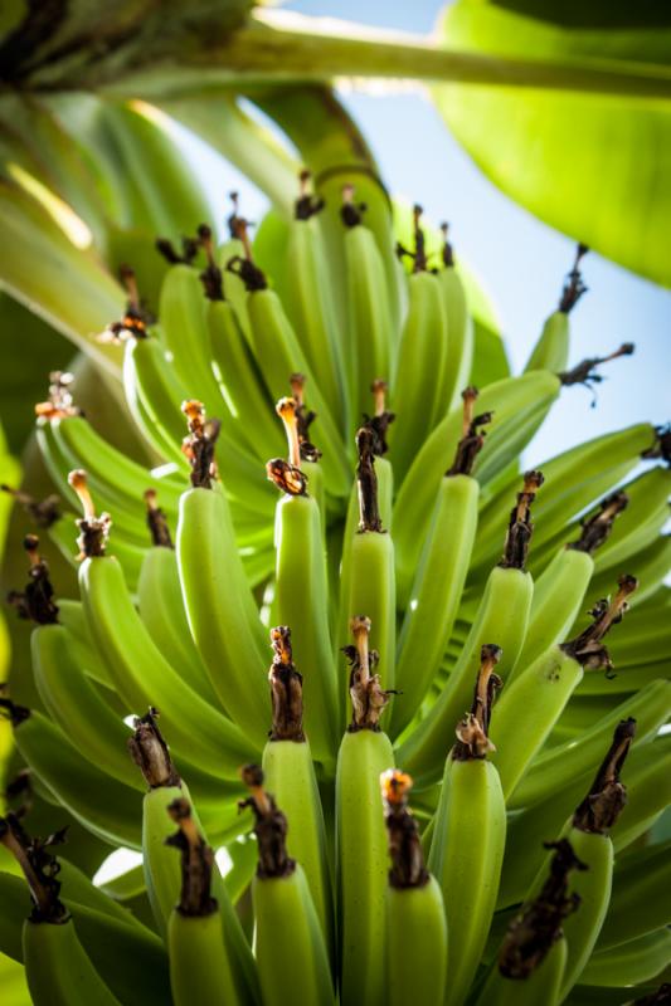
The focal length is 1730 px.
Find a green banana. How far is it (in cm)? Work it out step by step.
Position in the image: (304, 587)
Edges: (281, 399), (326, 761)
Apparent size = √((326 - 281)² + (761 - 399)²) = 365 px
Physical size ≈ 16.3 cm
Distance from the camera = focal length · physical size / apparent size = 1730 · 16.3 / 365 = 77.3 cm
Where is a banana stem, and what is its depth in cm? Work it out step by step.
Position in the image: (541, 917)
Edges: (511, 977), (573, 851)
Apparent size = √((573 - 511)² + (977 - 851)²) = 140 px
Physical size ≈ 5.2 cm
Distance from the camera = focal length · physical size / apparent size = 1730 · 5.2 / 140 = 64.3 cm
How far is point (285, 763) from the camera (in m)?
0.690
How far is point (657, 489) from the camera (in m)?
0.922
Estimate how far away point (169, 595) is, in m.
0.863
